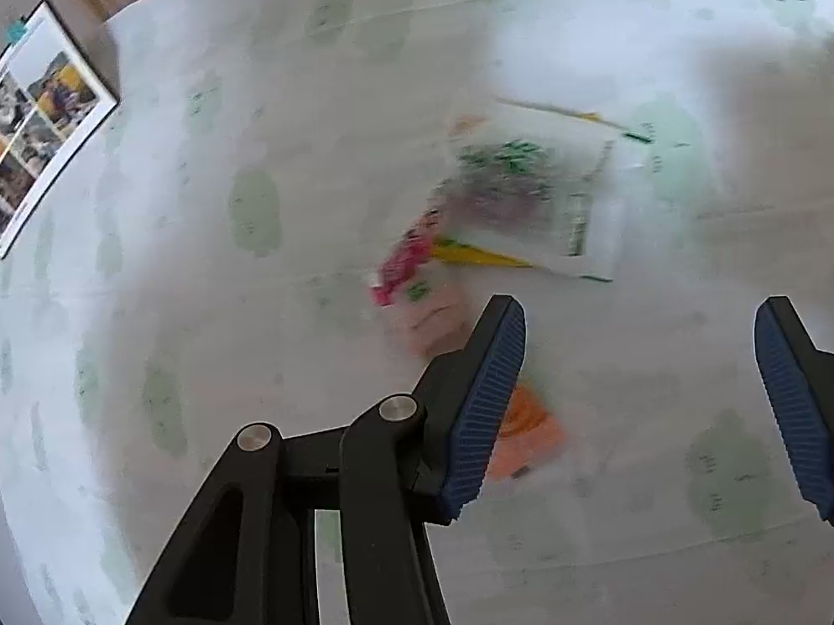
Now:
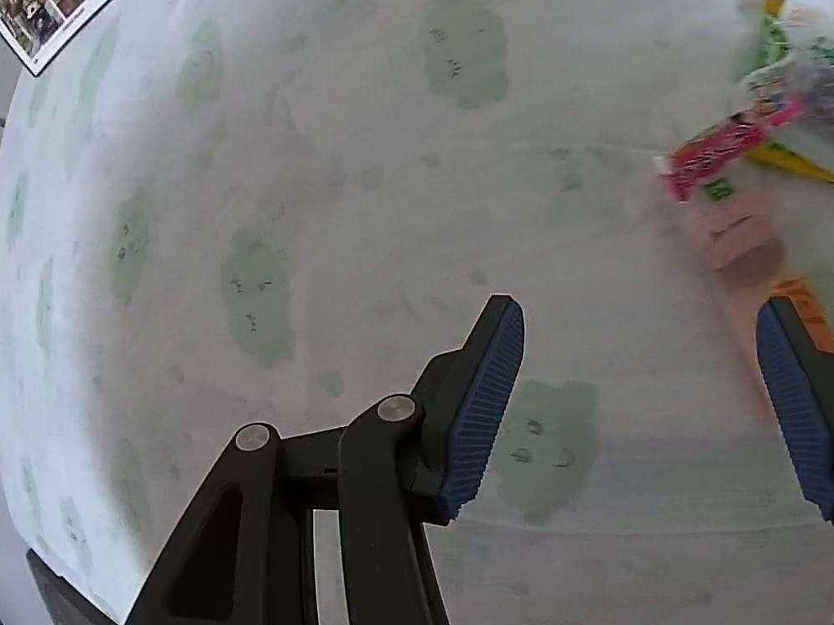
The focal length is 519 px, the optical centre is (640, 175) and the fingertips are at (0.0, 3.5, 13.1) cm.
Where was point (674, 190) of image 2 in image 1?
[380, 297]
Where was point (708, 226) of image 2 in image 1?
[408, 322]
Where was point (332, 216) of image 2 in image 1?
[194, 346]
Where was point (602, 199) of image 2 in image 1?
[345, 311]
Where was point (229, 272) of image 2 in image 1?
[145, 394]
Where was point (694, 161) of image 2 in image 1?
[389, 273]
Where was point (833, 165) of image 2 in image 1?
[512, 251]
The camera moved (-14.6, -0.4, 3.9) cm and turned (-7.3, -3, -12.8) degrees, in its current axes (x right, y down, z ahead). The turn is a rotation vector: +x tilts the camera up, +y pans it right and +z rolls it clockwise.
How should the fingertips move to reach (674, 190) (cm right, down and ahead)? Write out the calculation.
In image 1: (380, 297)
Lens distortion: too large to triangulate
Depth: about 21.9 cm
Right of the camera = (x - centre x) * depth / focal length = (674 - 640) * 21.9 / 519 = 1.4 cm
Down from the camera = (y - centre y) * depth / focal length = (190 - 175) * 21.9 / 519 = 0.6 cm
Offset = (right, down, depth) - fingertips = (1.4, 0.6, 21.9) - (0.0, 3.5, 13.1) = (1.4, -2.9, 8.8) cm
Between the fingers? no
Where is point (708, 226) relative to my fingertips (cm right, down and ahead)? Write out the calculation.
In image 1: (408, 322)
Lens distortion: too large to triangulate
Depth: about 21.9 cm
Right of the camera = (x - centre x) * depth / focal length = (708 - 640) * 21.9 / 519 = 2.9 cm
Down from the camera = (y - centre y) * depth / focal length = (226 - 175) * 21.9 / 519 = 2.2 cm
Offset = (right, down, depth) - fingertips = (2.9, 2.2, 21.9) - (0.0, 3.5, 13.1) = (2.9, -1.3, 8.8) cm
Between the fingers? no
